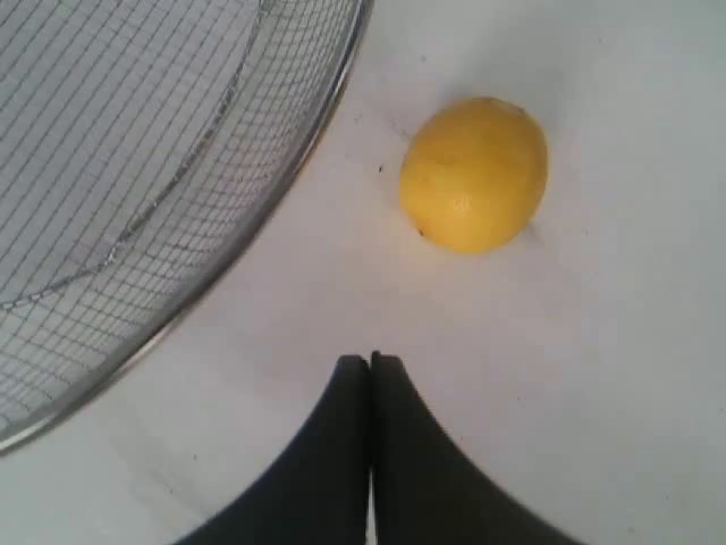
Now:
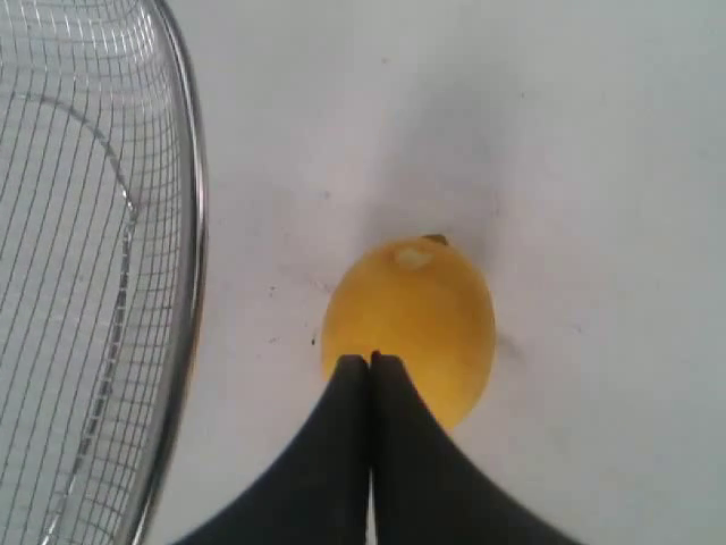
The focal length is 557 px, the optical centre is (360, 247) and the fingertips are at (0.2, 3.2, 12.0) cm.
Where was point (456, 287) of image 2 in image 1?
[533, 140]
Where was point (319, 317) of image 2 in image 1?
[390, 152]
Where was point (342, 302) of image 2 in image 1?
[433, 131]
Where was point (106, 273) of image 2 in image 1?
[232, 45]
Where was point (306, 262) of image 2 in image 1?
[392, 105]
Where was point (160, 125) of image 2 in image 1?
out of view
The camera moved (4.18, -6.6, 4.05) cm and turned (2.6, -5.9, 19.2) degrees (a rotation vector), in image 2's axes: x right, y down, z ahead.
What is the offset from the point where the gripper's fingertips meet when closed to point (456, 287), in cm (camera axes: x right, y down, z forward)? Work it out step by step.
In image 1: (533, 140)
Lens distortion: small
Corrected for the turn = (533, 140) rotated by (-2.6, 5.9, -19.2) degrees = (552, 101)
Parallax in y = 101 - 287 = -186 px
Pixels from centre = 101 - 247 = -146 px
Depth = (focal length * move down - pixels from centre * move ahead) / parallax = (557 * (-6.6) - (-146) * 4.05) / (-186) = (-3676.2 - (-591.3)) / (-186) = -3084.9 / (-186) = 16.6 cm
Right of the camera = (x - centre x) * depth / focal length = (456 - 360) * 16.6 / 557 = 2.9 cm
Down from the camera = (y - centre y) * depth / focal length = (287 - 247) * 16.6 / 557 = 1.2 cm
Offset = (right, down, depth) - fingertips = (2.9, 1.2, 16.6) - (0.2, 3.2, 12.0) = (2.7, -2.0, 4.6) cm
Is that point where the fingertips would close? no
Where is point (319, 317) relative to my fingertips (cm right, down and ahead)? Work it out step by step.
In image 1: (390, 152)
Lens distortion: small
Corrected for the turn = (390, 152) rotated by (-2.6, 5.9, -19.2) degrees = (418, 163)
Parallax in y = 163 - 317 = -154 px
Pixels from centre = 163 - 247 = -84 px
Depth = (focal length * move down - pixels from centre * move ahead) / parallax = (557 * (-6.6) - (-84) * 4.05) / (-154) = (-3676.2 - (-340.2)) / (-154) = -3336 / (-154) = 21.7 cm
Right of the camera = (x - centre x) * depth / focal length = (319 - 360) * 21.7 / 557 = -1.6 cm
Down from the camera = (y - centre y) * depth / focal length = (317 - 247) * 21.7 / 557 = 2.7 cm
Offset = (right, down, depth) - fingertips = (-1.6, 2.7, 21.7) - (0.2, 3.2, 12.0) = (-1.8, -0.5, 9.7) cm
Is that point where the fingertips would close? no
